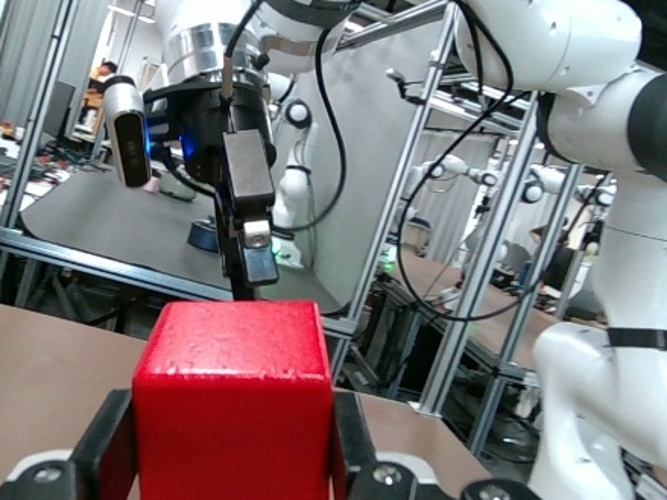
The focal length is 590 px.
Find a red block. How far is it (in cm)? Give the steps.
Location: (231, 382)
Opposite edges: (135, 422), (330, 422)
Apparent size = 330 - 135 = 195 px
Real size ≈ 4.7 cm
Distance = focal length × real size / apparent size = 590 × 4.7 / 195 = 14.2 cm
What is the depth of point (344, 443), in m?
0.13
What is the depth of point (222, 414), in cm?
14.2
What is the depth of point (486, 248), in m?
1.41
